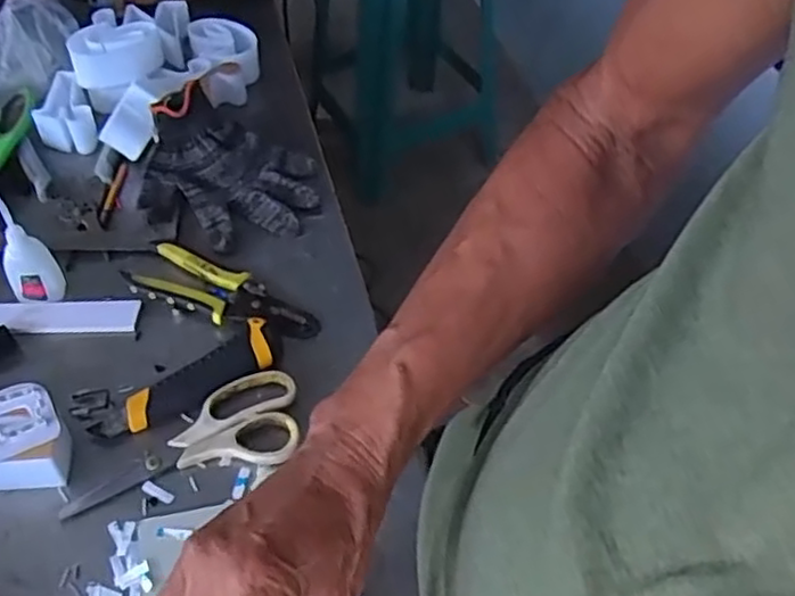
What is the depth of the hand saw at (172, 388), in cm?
59.8
